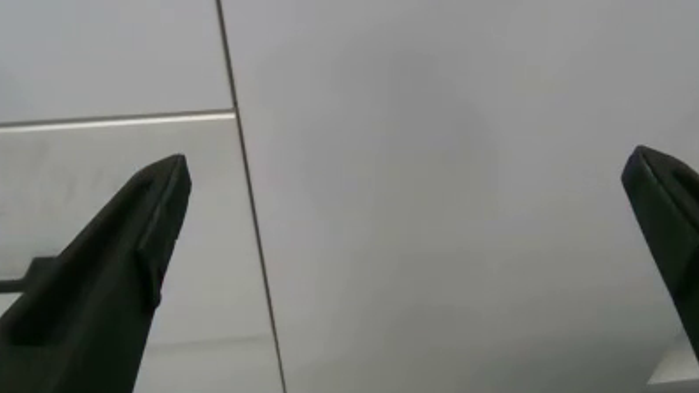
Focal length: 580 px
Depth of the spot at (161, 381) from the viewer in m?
0.510 meters.
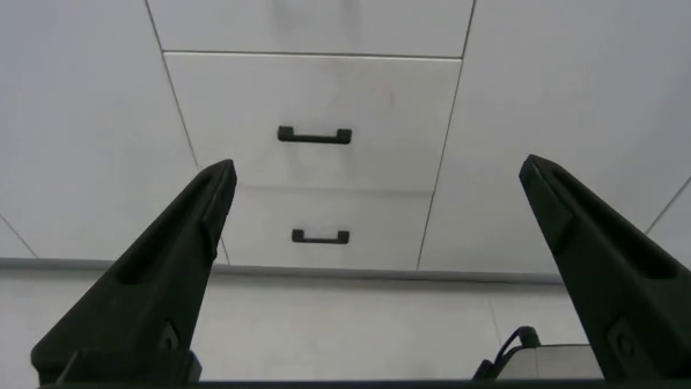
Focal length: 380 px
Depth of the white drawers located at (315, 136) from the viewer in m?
0.525 meters.
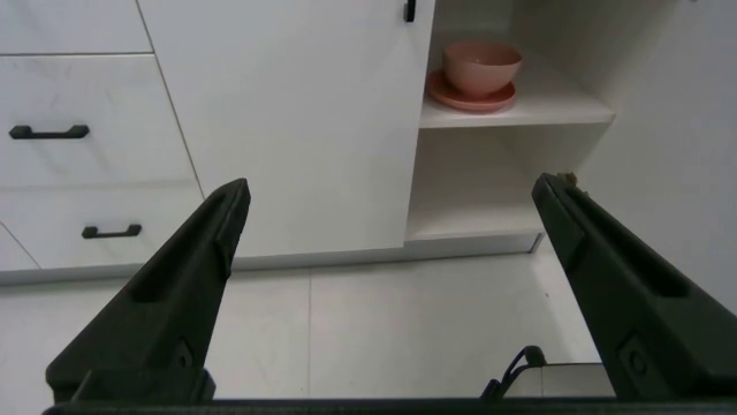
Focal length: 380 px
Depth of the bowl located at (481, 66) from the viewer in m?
0.661 meters.
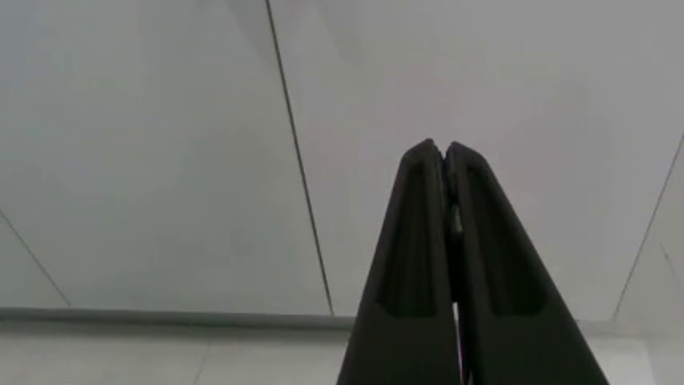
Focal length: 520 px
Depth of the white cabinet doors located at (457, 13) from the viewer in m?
0.408 meters.
